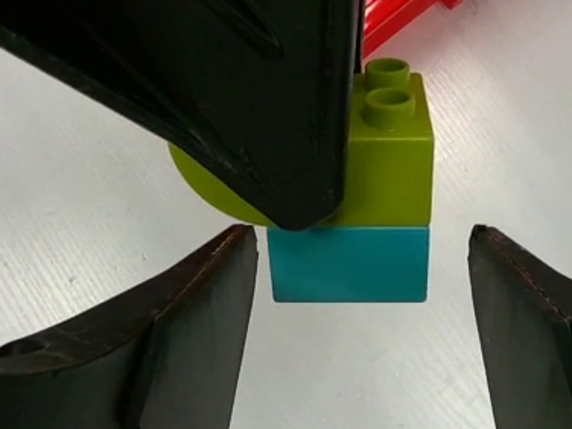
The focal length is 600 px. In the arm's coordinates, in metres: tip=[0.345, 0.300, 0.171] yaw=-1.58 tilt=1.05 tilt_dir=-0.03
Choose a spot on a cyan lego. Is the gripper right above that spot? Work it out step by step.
Cyan lego: pixel (356, 263)
Where the gripper would land: (360, 238)
Offset right in the image ~ -0.001 m
Offset up in the image ~ -0.007 m
Image right, in the arm's axes = (cos(yaw), sin(yaw)) = (cos(-1.58), sin(-1.58)) = (-0.009, -1.000)
Image up, in the arm's axes = (-sin(yaw), cos(yaw)) = (1.000, -0.009)
Move = offset right * image right + offset up * image up = -0.001 * (-0.009, -1.000) + (-0.007) * (1.000, -0.009) = (-0.007, 0.001) m
Goal = tip + move = (0.345, 0.300) + (-0.007, 0.001) = (0.338, 0.301) m
Length of the move = sqrt((-0.007)**2 + 0.001**2) = 0.007 m
Lined up (within 0.02 m)? 0.007 < 0.02, so yes
